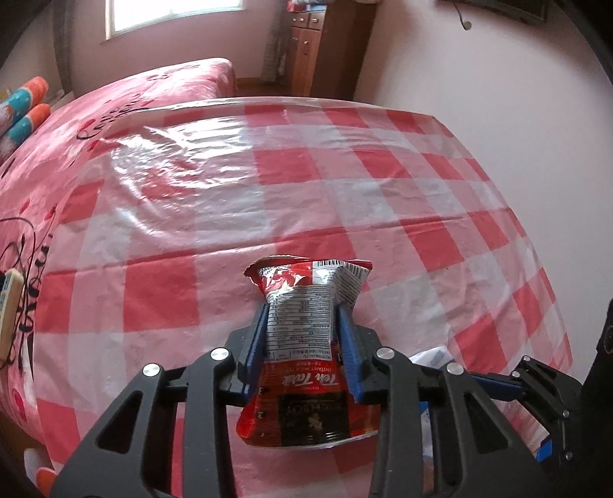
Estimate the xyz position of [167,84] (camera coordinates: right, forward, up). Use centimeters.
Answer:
(-52.5, 62.7, 63.9)

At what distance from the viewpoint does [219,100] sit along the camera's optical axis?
0.877ft

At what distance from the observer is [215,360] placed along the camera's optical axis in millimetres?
72

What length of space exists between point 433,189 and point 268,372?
252 mm

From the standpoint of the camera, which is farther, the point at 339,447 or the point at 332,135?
the point at 332,135

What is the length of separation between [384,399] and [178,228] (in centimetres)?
16.8

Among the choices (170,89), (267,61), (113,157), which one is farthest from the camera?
(267,61)

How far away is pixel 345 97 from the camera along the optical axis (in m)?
1.316

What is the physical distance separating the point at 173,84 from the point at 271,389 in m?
0.979

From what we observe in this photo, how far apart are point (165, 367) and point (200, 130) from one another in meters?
0.251

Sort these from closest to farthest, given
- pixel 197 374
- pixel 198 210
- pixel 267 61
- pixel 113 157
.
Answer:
1. pixel 197 374
2. pixel 198 210
3. pixel 113 157
4. pixel 267 61

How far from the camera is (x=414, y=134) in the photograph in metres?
0.308

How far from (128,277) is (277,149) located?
18.4 centimetres

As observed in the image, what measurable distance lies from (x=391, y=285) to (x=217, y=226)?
0.134m

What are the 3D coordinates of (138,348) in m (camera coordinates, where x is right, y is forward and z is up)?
(-0.100, 0.109, -0.060)

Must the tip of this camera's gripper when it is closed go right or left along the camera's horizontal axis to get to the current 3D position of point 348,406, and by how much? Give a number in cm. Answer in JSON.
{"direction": "right", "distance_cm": 2.1}

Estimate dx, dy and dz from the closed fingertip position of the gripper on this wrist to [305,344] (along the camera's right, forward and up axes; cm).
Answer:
(0.1, -2.9, -0.8)

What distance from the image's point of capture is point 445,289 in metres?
0.164

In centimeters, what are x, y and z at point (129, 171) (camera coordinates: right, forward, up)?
(-18.2, 18.6, 8.3)

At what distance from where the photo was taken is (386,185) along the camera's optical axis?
22.2 cm

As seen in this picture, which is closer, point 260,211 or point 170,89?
point 260,211

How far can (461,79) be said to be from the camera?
54.1cm

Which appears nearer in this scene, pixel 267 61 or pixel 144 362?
pixel 144 362

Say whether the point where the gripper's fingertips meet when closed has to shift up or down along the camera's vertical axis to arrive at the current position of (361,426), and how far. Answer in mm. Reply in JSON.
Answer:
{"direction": "down", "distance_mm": 50}

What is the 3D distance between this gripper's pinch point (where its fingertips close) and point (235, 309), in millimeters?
41

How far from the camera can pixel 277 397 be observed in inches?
3.55

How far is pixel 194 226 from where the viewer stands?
16.2cm
